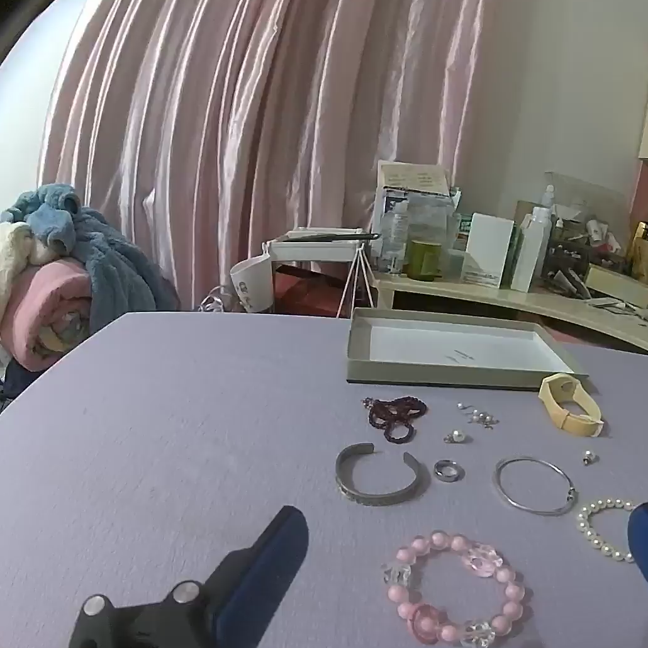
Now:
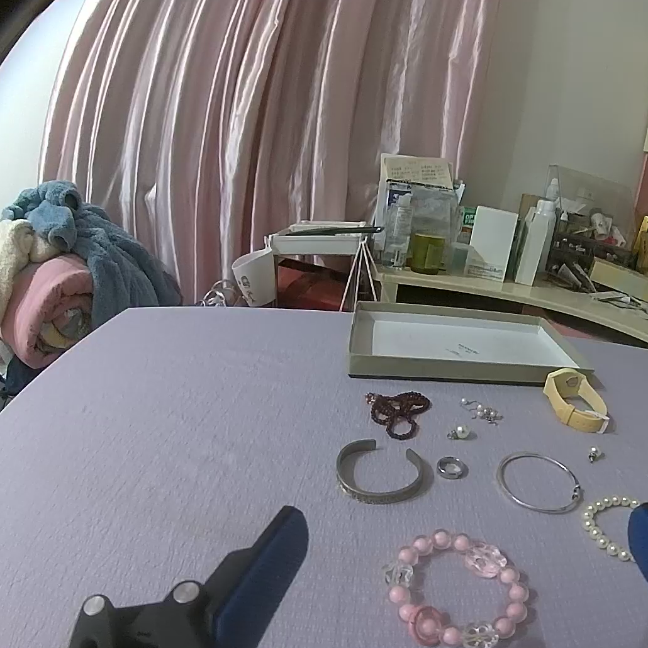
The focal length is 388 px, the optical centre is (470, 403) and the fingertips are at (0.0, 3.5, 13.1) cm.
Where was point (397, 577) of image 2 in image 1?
[396, 577]
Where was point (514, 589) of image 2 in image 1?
[510, 588]
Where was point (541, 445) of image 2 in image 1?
[536, 449]
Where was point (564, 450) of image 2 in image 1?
[558, 453]
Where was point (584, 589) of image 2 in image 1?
[574, 591]
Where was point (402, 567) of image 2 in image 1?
[400, 566]
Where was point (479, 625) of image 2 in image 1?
[476, 623]
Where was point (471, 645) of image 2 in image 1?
[468, 643]
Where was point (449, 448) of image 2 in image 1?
[446, 451]
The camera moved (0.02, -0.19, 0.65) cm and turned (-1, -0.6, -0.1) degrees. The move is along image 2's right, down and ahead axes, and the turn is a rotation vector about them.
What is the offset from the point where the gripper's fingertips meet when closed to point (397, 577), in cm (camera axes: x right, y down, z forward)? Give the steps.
Same point in image 1: (396, 577)
Lens distortion: too large to triangulate
Depth by eye ~ 20.8 cm
Right of the camera ~ -4.2 cm
Down from the camera ~ 10.2 cm
From the fingertips = (right, down, depth) - fingertips = (-4.2, 10.2, 20.8) - (0.0, 3.5, 13.1) = (-4.2, 6.7, 7.7) cm
Between the fingers? no
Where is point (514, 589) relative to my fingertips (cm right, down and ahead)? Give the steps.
Same point in image 1: (510, 588)
Lens distortion: too large to triangulate
Depth by eye ~ 21.1 cm
Right of the camera ~ 2.7 cm
Down from the camera ~ 11.0 cm
From the fingertips = (right, down, depth) - fingertips = (2.7, 11.0, 21.1) - (0.0, 3.5, 13.1) = (2.7, 7.5, 8.0) cm
Between the fingers? no
